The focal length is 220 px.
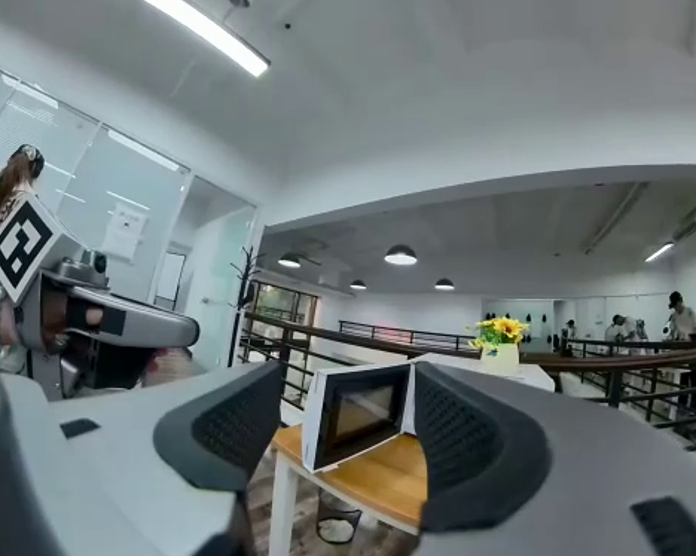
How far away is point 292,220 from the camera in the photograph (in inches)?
89.14

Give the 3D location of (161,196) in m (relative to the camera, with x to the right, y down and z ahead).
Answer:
(-1.715, -0.713, 1.624)

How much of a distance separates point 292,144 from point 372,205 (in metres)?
1.712

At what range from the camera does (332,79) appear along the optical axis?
178.4 cm

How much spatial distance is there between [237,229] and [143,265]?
119.7cm

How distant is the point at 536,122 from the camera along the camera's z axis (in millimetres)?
994

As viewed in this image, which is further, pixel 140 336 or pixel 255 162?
pixel 255 162

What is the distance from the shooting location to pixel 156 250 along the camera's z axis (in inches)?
64.02

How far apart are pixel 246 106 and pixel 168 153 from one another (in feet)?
3.457

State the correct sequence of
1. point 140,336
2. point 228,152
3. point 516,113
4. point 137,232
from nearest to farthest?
point 140,336
point 516,113
point 137,232
point 228,152

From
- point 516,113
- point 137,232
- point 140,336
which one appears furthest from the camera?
point 137,232

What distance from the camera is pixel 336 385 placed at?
1.437ft

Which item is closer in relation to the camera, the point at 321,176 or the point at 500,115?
the point at 500,115

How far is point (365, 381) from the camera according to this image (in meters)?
0.500

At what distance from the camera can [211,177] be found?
1.962 m

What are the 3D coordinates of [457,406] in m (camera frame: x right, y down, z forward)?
(0.035, 0.041, 0.063)

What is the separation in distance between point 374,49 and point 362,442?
2.612 meters

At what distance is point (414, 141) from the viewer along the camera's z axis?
1.553m

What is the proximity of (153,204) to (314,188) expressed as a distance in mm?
1551

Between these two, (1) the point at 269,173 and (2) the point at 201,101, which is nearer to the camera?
(2) the point at 201,101

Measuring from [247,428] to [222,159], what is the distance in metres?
2.704

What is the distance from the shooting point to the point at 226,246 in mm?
2614

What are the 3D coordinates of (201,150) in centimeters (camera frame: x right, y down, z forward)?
(-150.4, -127.7, 184.3)
